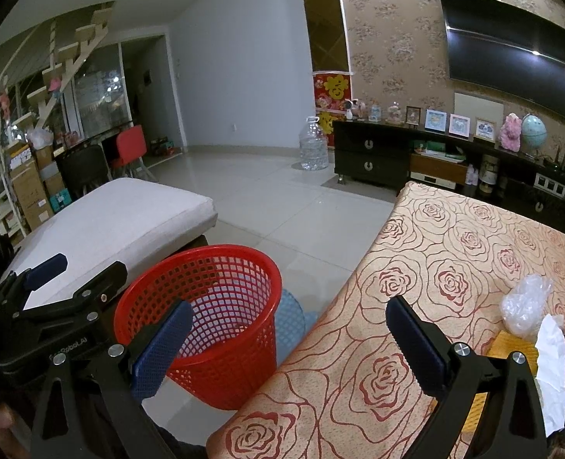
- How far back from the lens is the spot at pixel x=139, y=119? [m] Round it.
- 3.97 m
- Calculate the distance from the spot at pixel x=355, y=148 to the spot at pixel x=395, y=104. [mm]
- 389 mm
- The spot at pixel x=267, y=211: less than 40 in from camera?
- no
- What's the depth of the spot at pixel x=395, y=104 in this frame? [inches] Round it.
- 46 in
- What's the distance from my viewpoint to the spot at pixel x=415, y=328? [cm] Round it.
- 8 cm
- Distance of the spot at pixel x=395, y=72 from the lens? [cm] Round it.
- 129 cm
